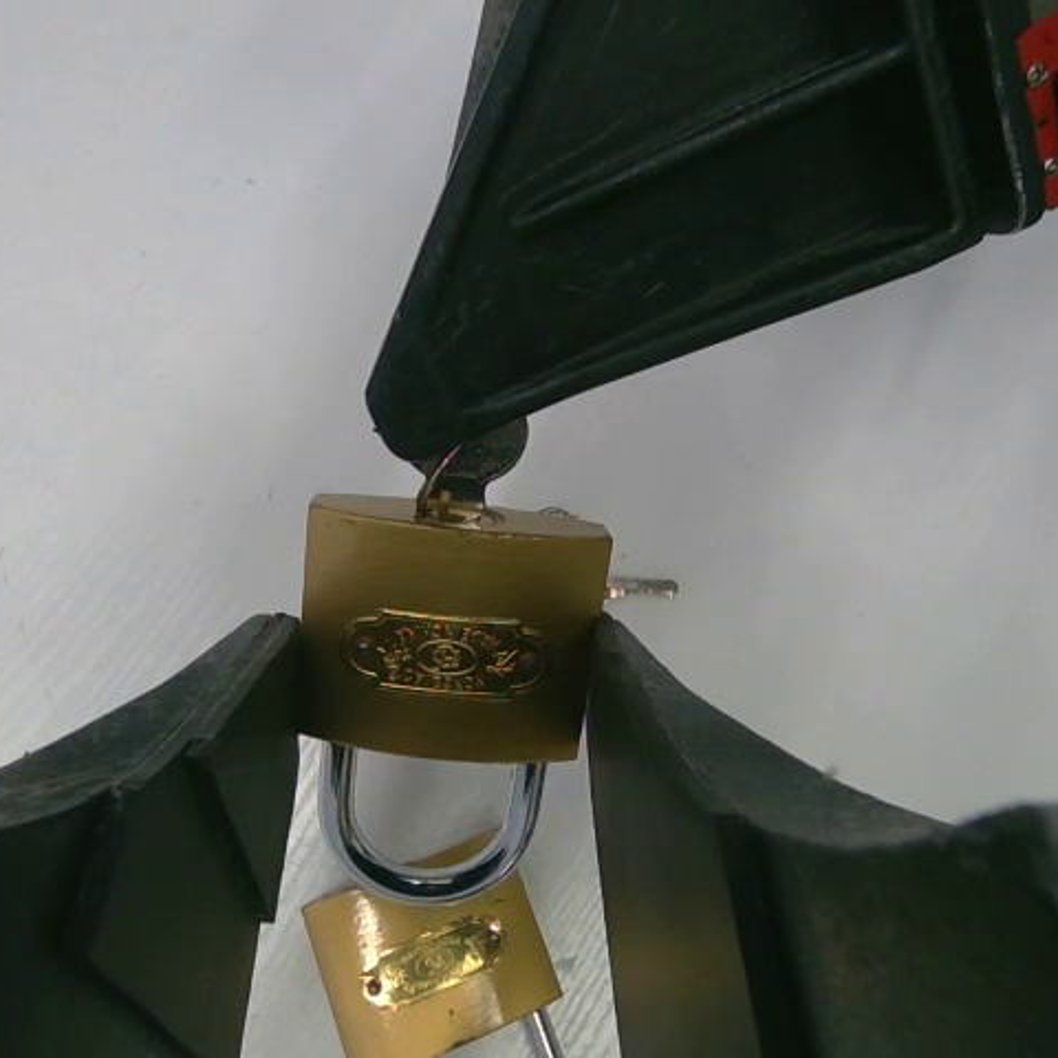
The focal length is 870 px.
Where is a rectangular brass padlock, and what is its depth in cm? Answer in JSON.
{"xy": [446, 633], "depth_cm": 13.3}
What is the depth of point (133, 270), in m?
0.286
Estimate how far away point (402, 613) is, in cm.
13.3
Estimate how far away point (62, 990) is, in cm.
3.0
